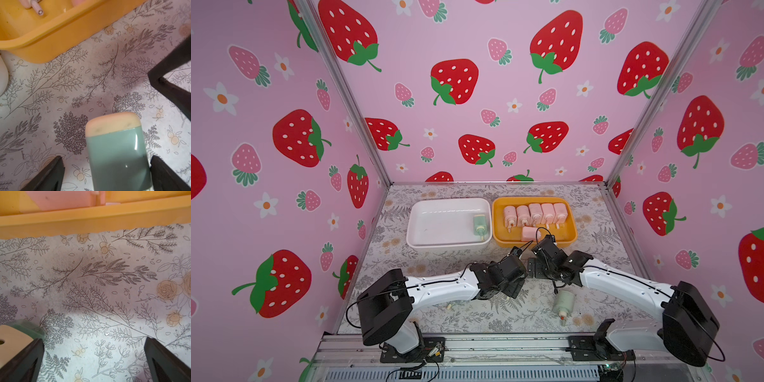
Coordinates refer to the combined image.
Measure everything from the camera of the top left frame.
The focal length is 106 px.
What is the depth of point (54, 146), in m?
0.162
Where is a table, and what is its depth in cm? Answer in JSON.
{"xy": [108, 74], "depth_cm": 17.7}
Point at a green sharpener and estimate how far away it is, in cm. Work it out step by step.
Position in the image: (116, 153)
Edges: (88, 158), (145, 149)
Apparent span = √((145 − 88)² + (158 − 149)²) = 58 px
Real span ≈ 4.5 cm
Distance = focal length × real span / apparent span = 106 × 4.5 / 58 = 8.2 cm
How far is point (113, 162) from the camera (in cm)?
8.1
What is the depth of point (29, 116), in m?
0.168
